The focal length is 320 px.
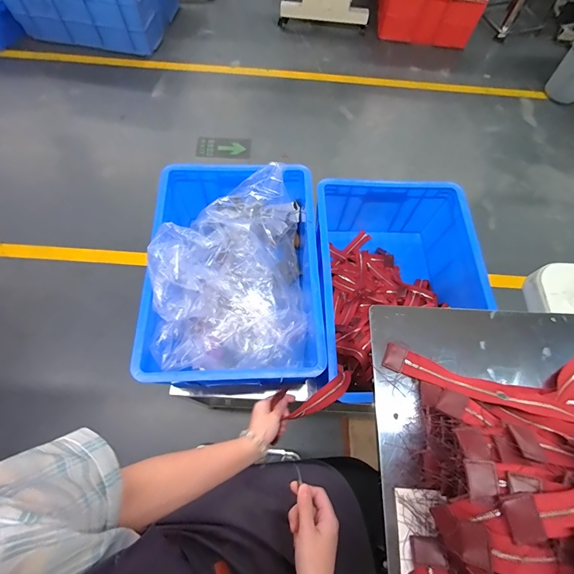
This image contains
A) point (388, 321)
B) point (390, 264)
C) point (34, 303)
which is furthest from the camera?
point (34, 303)

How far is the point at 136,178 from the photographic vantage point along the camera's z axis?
6.451ft

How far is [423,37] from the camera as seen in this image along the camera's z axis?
2.16 metres

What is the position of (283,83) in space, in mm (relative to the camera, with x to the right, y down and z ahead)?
(-20, -1254, 1969)

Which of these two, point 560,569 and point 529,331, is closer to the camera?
point 560,569

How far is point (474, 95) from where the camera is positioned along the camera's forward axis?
205.2 cm

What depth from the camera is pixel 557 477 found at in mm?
282

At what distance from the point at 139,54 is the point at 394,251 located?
215.0 cm

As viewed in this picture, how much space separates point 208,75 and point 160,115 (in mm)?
387

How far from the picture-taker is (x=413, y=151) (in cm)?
189.2

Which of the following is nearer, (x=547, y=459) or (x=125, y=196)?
(x=547, y=459)

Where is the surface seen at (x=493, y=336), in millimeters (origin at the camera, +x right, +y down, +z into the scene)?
(293, 70, 453)

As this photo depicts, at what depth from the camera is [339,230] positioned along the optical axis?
961mm

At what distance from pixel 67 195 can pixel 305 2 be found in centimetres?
193.1

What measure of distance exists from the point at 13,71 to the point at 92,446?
102.25 inches

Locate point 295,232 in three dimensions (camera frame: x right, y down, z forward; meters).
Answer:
(0.024, -0.149, 0.880)

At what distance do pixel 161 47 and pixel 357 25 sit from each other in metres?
1.32

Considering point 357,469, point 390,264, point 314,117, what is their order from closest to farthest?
point 357,469 < point 390,264 < point 314,117

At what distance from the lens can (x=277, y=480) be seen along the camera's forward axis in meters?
0.54

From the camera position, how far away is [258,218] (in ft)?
2.82

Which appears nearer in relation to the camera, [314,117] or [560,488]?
[560,488]

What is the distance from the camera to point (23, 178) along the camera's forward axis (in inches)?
71.27

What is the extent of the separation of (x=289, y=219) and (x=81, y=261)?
1130 mm
